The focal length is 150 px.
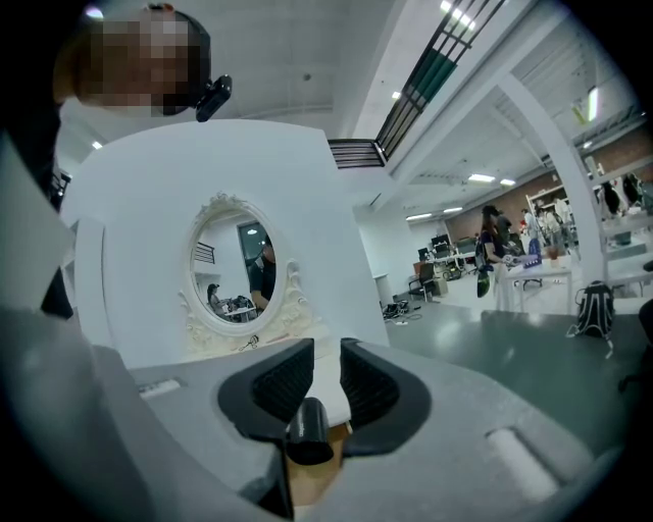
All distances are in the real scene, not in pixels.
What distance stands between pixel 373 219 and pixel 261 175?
3.648 meters

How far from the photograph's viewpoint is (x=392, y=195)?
3139 millimetres

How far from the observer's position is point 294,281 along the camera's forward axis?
0.688m

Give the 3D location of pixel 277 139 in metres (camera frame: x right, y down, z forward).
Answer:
(-0.328, -0.787, 0.800)

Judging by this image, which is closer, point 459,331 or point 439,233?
point 459,331

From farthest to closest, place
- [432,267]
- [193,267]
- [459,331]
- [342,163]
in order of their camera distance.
[432,267] > [342,163] > [459,331] > [193,267]

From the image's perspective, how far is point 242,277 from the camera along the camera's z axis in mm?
710

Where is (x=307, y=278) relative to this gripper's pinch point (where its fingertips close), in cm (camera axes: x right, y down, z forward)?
(-9.1, 2.6, 60.8)

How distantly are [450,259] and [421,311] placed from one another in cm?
298.0

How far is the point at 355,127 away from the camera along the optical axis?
366.0cm

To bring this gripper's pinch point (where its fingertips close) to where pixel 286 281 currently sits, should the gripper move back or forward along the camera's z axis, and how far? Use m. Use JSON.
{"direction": "forward", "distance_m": 0.575}

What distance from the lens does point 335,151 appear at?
2.667 m

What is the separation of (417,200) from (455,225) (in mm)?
2064

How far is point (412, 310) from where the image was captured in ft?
9.199

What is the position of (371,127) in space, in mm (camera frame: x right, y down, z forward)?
(1318, -4079, 3694)

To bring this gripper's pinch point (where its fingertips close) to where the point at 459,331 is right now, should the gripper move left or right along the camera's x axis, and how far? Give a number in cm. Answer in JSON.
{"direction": "right", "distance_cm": 168.3}

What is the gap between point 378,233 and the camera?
3909 millimetres

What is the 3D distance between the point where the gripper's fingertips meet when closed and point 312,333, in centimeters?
56.6

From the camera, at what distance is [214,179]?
67.7 centimetres

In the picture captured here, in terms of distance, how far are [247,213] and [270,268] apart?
0.303 metres

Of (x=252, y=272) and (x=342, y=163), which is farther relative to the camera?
(x=342, y=163)

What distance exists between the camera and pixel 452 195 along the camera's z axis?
12.521ft

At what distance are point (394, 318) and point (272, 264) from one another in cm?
263.8

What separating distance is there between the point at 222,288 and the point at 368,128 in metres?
5.472

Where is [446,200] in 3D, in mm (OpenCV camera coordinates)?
(3898, -2050, 4151)

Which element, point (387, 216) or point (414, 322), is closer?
point (414, 322)

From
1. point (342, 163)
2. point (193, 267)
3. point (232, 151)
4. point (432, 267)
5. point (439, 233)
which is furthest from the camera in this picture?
point (439, 233)
